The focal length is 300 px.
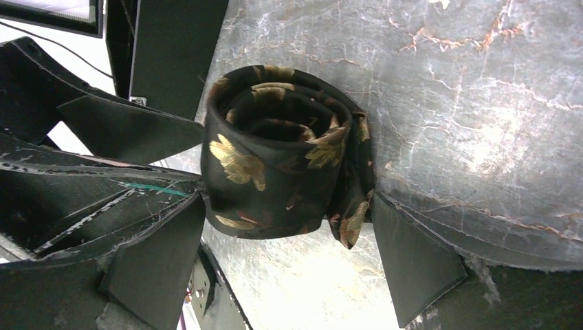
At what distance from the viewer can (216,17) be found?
28.9cm

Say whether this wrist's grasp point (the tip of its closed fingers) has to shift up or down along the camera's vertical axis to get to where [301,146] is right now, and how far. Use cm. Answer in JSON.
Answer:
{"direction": "up", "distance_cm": 2.5}

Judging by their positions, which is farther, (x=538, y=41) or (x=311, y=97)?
(x=311, y=97)

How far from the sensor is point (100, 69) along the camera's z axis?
1.738 feet

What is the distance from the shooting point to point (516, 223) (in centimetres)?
10.7

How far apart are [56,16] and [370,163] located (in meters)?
0.547

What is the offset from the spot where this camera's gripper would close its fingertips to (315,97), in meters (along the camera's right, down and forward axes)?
(0.016, -0.054, 0.012)

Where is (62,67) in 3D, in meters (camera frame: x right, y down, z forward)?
(-0.146, -0.064, 0.189)

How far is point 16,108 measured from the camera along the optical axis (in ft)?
0.533

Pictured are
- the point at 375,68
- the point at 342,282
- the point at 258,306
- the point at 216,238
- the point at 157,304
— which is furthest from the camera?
the point at 216,238

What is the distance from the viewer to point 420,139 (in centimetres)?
13.5

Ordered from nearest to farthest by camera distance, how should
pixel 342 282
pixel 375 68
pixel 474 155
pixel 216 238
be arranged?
pixel 474 155, pixel 375 68, pixel 342 282, pixel 216 238

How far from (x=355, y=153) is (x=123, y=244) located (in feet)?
0.371

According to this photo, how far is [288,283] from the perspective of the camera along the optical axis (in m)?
0.229

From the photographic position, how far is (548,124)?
0.099m

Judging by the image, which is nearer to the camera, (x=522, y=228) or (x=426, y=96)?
(x=522, y=228)

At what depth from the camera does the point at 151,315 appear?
0.304 ft

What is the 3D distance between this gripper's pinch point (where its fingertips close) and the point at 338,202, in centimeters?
3.0

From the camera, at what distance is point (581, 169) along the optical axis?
93 mm

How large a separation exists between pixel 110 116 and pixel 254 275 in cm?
17.6

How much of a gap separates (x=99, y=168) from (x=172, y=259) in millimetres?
63

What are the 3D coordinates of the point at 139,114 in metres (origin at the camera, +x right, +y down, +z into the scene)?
(-0.101, -0.035, 0.198)

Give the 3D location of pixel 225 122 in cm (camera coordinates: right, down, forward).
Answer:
(-2.7, -1.8, 12.3)

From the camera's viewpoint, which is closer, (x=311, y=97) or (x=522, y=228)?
(x=522, y=228)

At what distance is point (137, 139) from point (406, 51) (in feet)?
0.587

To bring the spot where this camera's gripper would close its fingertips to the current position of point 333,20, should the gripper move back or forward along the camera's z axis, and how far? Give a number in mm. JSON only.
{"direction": "forward", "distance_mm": 25}
